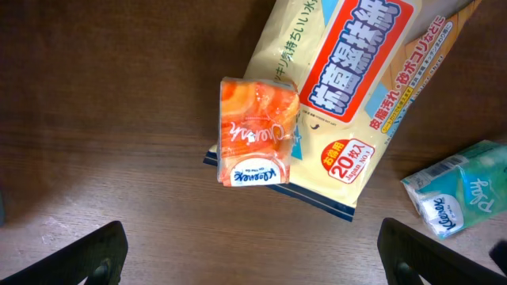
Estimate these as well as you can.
- If the picture were reflected across its vertical centre line, is the packet at x=456, y=190 then to the left or right of the orange sachet at x=259, y=104?
Options: left | right
- left
- If the picture were mirrored vertically, on which side of the packet at x=456, y=190 would the orange sachet at x=259, y=104 show up, left or right?
Options: right | left
- left
- Would a line sliding down from the top of the photo reach the packet at x=456, y=190 before the orange sachet at x=259, y=104?
Options: yes | no
- no
